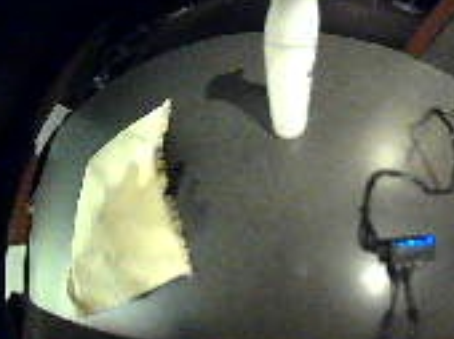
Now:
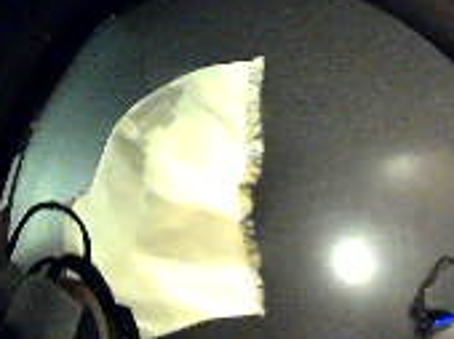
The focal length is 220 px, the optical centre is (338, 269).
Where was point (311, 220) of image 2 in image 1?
[214, 180]
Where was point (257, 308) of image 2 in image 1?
[186, 268]
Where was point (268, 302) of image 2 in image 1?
[200, 263]
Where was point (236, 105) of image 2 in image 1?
[154, 131]
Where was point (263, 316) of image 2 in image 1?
[191, 275]
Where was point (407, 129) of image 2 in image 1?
hidden
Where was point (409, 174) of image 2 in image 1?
hidden
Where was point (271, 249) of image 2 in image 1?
[188, 214]
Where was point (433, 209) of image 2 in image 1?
[335, 132]
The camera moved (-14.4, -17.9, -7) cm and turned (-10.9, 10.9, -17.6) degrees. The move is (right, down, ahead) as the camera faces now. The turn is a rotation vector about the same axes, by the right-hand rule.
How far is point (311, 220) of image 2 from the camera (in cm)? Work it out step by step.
In image 1: (214, 180)
Lens distortion: too large to triangulate
Depth: about 28.3 cm
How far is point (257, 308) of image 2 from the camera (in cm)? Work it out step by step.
In image 1: (186, 268)
Lens distortion: too large to triangulate
Depth: about 28.7 cm
